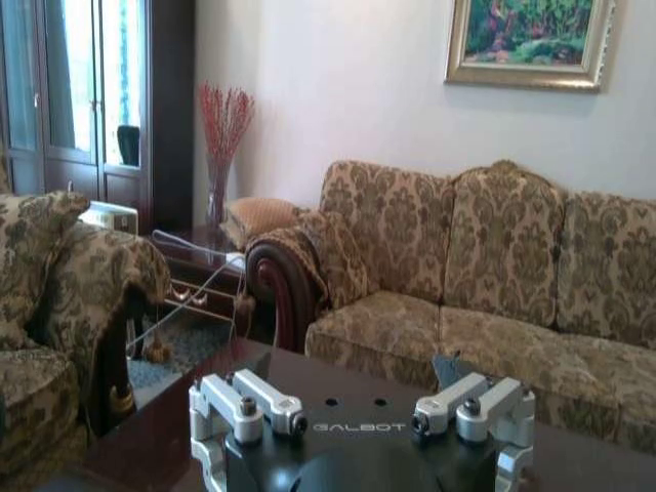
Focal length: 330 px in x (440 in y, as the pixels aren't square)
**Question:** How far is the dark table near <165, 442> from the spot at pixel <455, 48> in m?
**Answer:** 2.07 metres

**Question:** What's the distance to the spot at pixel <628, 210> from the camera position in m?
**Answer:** 1.58 metres

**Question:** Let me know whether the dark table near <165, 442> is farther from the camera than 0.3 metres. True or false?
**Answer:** true

